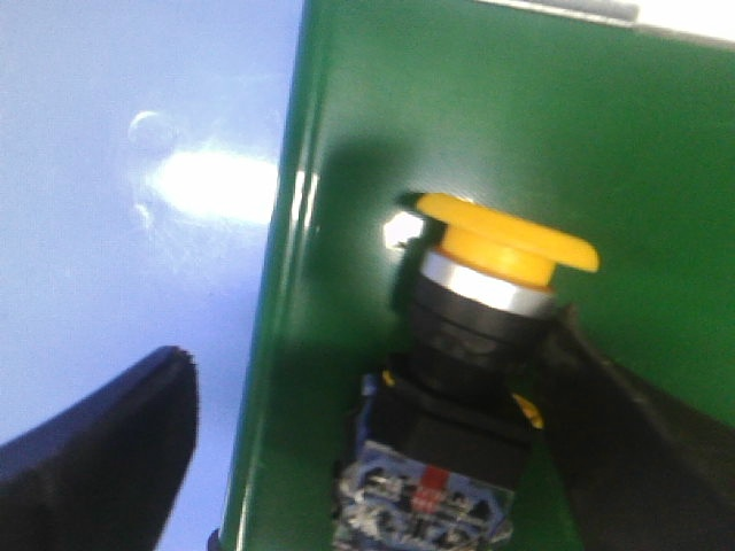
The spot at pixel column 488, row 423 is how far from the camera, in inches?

It's roughly 4.5 inches from the lens.

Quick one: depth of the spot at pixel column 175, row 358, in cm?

Depth: 10.3 centimeters.

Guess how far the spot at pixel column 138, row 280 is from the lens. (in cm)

About 15.9 centimeters from the camera.

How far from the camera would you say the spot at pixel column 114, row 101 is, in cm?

15.2 centimeters.

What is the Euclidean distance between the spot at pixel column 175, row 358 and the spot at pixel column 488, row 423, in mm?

Roughly 62 millimeters in a straight line.

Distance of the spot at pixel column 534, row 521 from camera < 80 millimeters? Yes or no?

no

